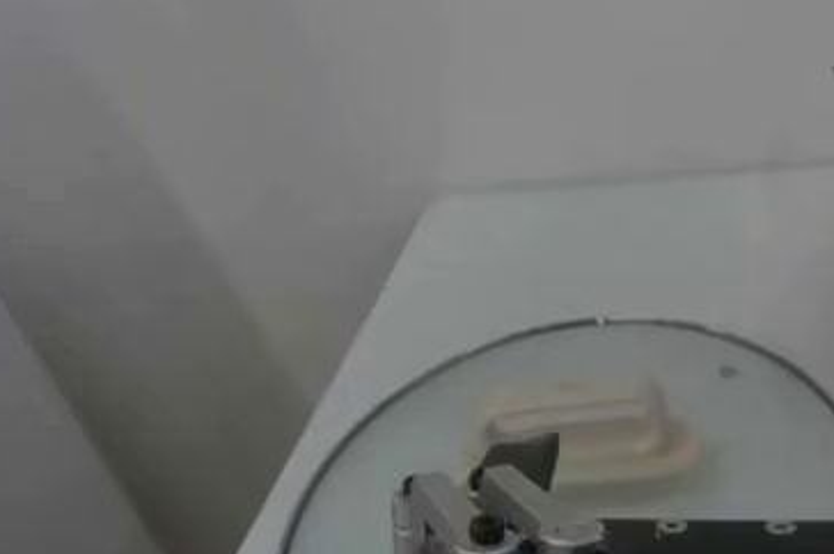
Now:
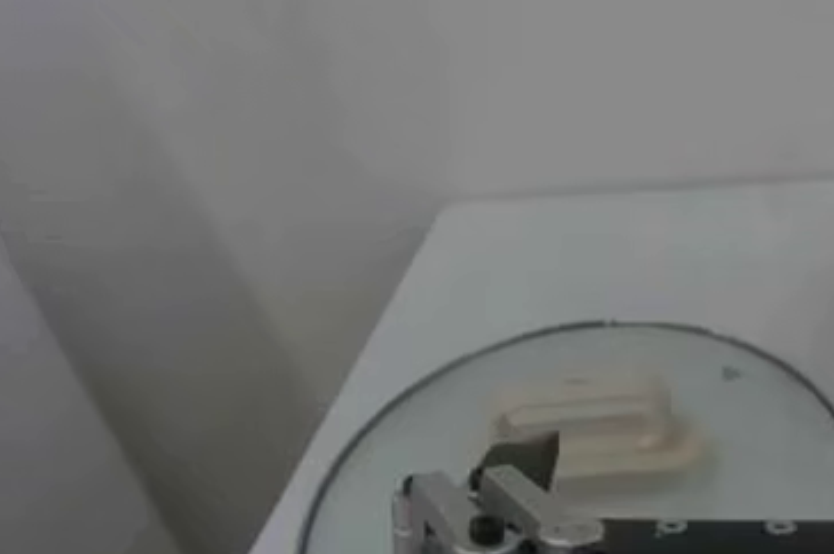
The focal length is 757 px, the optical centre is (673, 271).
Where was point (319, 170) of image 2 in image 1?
[302, 165]
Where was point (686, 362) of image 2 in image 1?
[682, 359]
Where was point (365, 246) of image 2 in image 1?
[351, 242]
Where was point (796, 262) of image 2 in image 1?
[794, 252]
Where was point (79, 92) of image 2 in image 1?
[49, 88]
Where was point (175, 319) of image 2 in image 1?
[157, 320]
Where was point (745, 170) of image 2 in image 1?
[741, 159]
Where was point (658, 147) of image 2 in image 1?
[651, 137]
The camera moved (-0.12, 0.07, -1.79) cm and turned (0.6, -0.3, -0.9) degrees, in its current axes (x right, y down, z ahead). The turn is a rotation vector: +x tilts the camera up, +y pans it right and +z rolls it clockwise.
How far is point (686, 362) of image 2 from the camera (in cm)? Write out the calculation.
Same point in image 1: (682, 359)
Lens distortion: small
Without the rotation = (682, 359) rotated by (-0.6, 0.3, 0.9) degrees = (685, 367)
Disparity in y = 367 − 362 = 5 px, too small to triangulate
Depth ≈ 46.6 cm
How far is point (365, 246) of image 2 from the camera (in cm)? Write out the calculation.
Same point in image 1: (351, 242)
Lens distortion: small
Without the rotation = (351, 242) rotated by (-0.6, 0.3, 0.9) degrees = (356, 245)
Disparity in x = 356 − 365 = -9 px, too small to triangulate
Depth ≈ 71.5 cm
